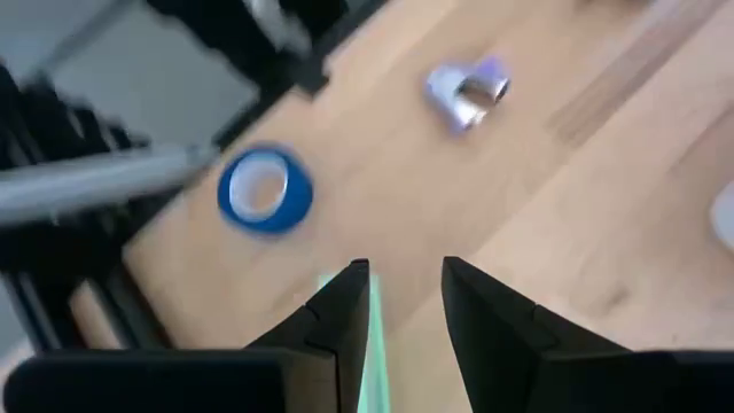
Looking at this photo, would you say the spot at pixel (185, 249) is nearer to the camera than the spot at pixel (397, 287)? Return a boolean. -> false
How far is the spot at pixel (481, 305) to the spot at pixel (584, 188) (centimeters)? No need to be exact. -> Approximately 19 cm.
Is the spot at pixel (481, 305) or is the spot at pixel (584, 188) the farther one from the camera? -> The farther one is the spot at pixel (584, 188).
